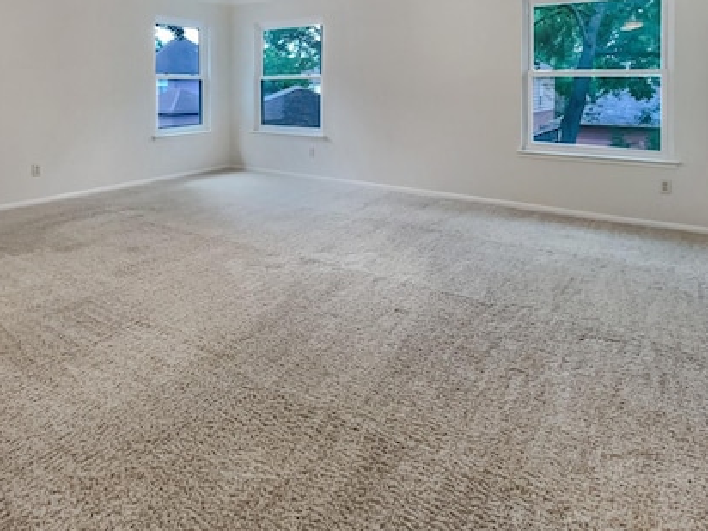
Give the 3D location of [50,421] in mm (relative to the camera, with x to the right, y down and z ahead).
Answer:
(-1093, 561, 2065)

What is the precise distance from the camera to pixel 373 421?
213cm

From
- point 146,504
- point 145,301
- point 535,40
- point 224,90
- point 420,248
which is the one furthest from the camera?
point 224,90

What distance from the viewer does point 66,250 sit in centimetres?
419

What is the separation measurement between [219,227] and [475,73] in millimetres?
3044

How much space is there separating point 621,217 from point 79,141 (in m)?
5.50

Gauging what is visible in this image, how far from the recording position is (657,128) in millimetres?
5104

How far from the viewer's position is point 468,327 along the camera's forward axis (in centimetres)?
296

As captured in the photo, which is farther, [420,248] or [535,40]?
[535,40]

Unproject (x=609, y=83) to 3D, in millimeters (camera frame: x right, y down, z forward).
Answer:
(2277, -1640, 5264)

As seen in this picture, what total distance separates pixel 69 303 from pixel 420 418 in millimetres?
2117

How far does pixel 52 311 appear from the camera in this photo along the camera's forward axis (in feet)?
10.0

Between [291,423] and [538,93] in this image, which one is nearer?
[291,423]

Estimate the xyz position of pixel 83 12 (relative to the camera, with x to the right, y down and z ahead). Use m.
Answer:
(-2.86, -2.66, 5.84)

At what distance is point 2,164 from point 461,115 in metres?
4.61

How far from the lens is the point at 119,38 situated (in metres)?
6.27

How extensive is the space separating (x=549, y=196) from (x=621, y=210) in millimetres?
650

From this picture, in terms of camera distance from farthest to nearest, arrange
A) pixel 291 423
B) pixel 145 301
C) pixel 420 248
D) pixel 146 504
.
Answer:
pixel 420 248, pixel 145 301, pixel 291 423, pixel 146 504

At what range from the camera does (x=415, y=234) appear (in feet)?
15.7

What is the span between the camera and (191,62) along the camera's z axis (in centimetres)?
738

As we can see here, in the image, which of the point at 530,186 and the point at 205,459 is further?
the point at 530,186

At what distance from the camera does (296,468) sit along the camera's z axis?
6.10ft

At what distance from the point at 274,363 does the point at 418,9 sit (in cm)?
485
